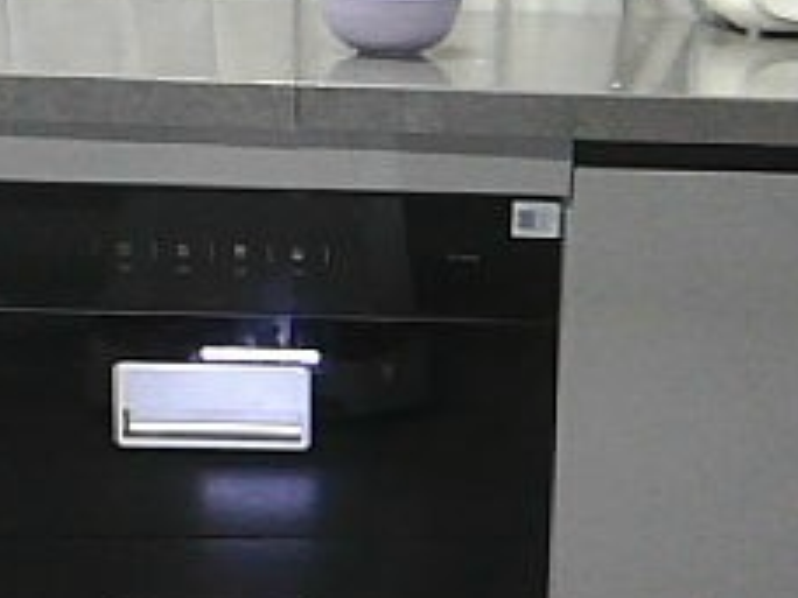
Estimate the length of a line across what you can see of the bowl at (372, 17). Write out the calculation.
True span ≈ 11.4 cm
Edge pixels: (323, 17), (453, 17)
Apparent span = 453 - 323 = 130 px
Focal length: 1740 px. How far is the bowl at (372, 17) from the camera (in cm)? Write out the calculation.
Distance from the camera = focal length * true span / apparent span = 1740 * 11.4 / 130 = 152.6 cm
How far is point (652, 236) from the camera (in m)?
1.47
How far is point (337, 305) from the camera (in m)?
1.47
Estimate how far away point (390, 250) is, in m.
1.46
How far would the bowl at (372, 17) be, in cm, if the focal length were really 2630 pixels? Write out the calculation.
Distance from the camera = focal length * true span / apparent span = 2630 * 11.4 / 130 = 230.6 cm
